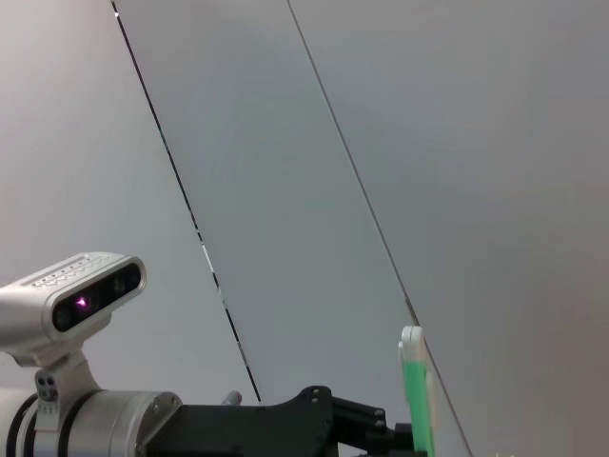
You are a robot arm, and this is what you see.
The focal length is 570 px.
Q: From the camera, how far is the spot at pixel (467, 411)? Roughly is fine. Answer in a sentence.
A: The estimated depth of the spot at pixel (467, 411) from the camera is 649 mm.
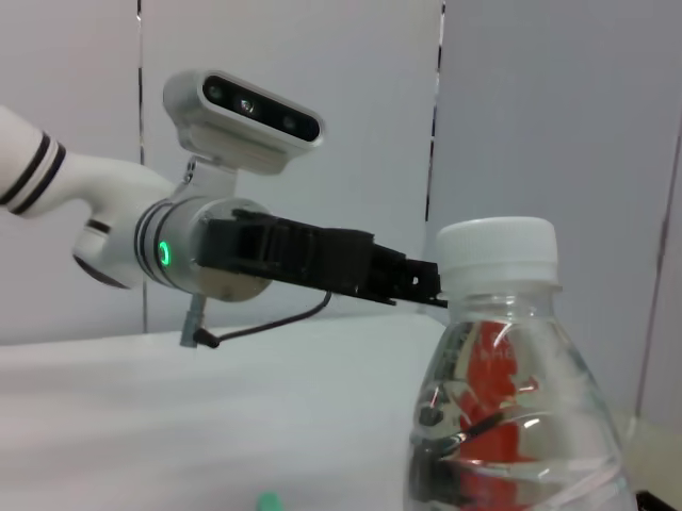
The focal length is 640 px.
Q: From the camera, how far is the spot at pixel (502, 105)? Roughly is fine. Answer in a sentence.
A: The estimated depth of the spot at pixel (502, 105) from the camera is 801 mm.
